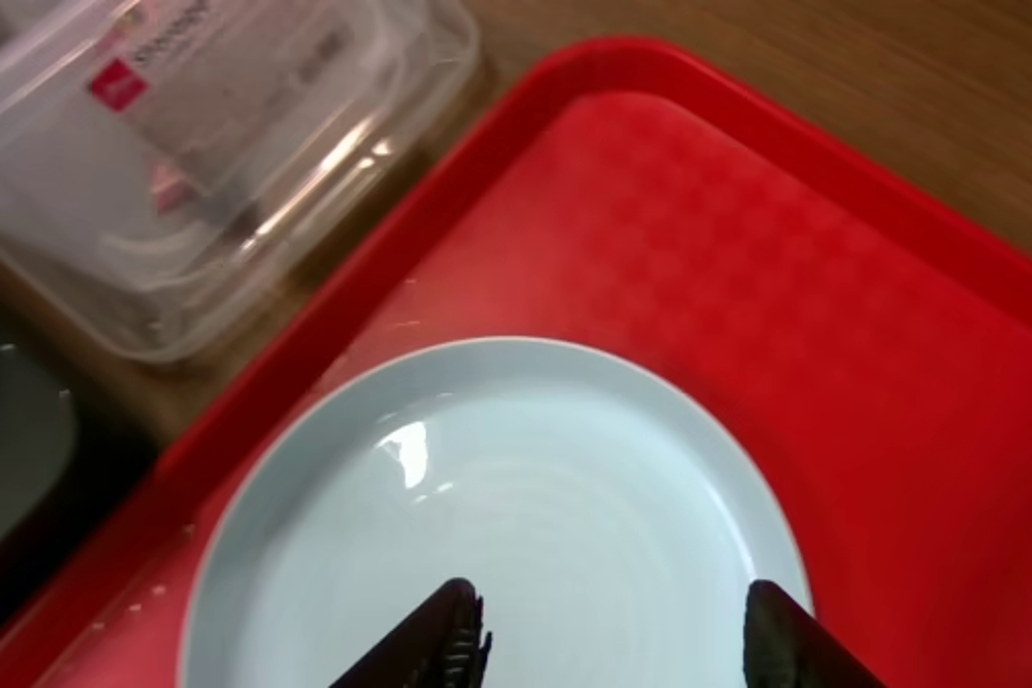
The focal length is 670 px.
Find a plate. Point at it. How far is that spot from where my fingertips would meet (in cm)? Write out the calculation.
Where the fingertips would meet: pixel (608, 611), depth ≈ 9.5 cm
Plate: pixel (508, 463), depth ≈ 22.5 cm
Forward = object depth − fingertip depth = 22.5 − 9.5 = 13.0 cm
Right of the fingertips ≈ -3.4 cm
Down from the fingertips ≈ -0.2 cm
Total distance = √(forward² + right² + down²) = √(13.0² + (-3.4)² + (-0.2)²) = 13.4 cm
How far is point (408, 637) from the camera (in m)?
0.07
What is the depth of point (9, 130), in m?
0.16
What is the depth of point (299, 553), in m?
0.22
